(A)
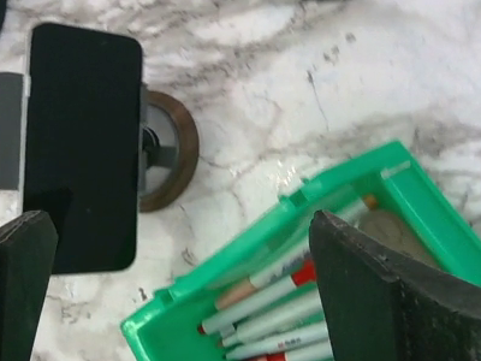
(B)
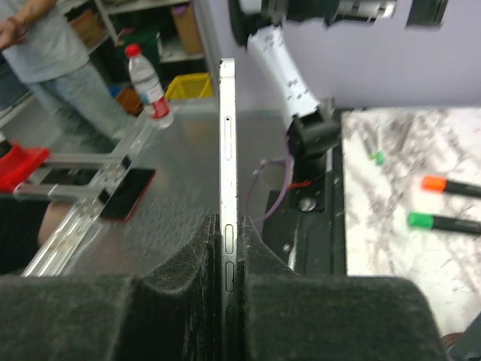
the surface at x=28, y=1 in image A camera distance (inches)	16.5
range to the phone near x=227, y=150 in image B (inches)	4.8
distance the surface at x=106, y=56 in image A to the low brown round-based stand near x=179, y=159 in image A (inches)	3.7
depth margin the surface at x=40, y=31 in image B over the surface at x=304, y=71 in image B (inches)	23.6
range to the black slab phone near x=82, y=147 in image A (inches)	10.6
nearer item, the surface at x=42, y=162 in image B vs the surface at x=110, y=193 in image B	surface at x=110, y=193 in image B
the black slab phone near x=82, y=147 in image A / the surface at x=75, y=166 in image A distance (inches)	0.5
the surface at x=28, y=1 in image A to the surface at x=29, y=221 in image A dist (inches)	14.6
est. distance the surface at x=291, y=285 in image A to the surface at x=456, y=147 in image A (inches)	5.0
